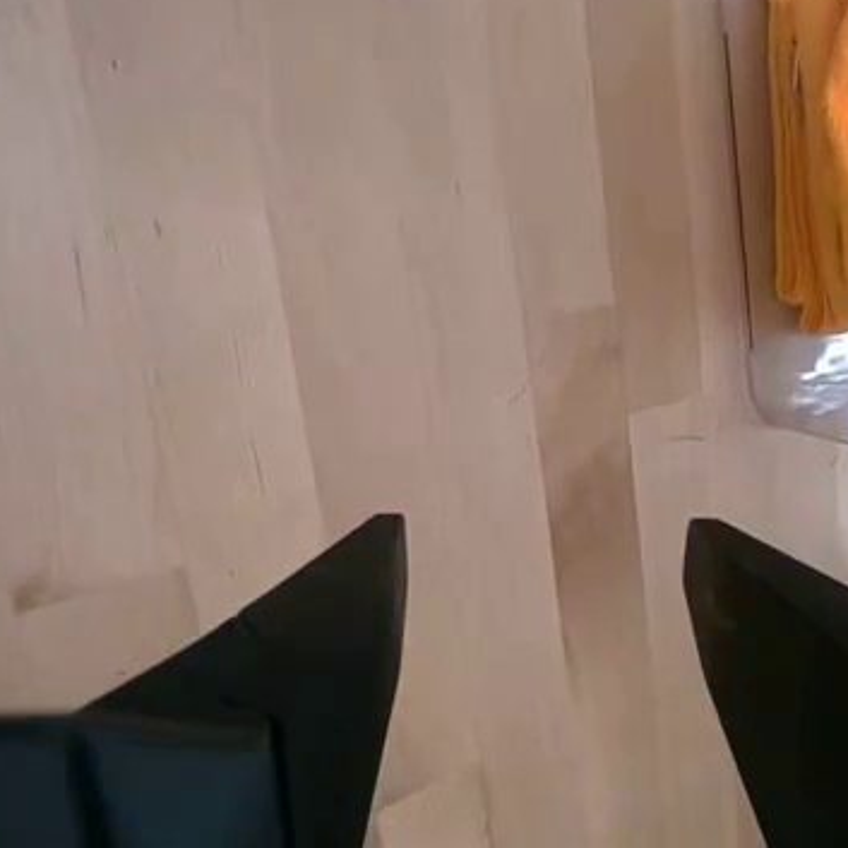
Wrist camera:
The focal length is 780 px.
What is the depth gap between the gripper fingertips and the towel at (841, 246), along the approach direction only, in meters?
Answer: 0.236
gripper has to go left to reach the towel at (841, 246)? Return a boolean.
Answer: False
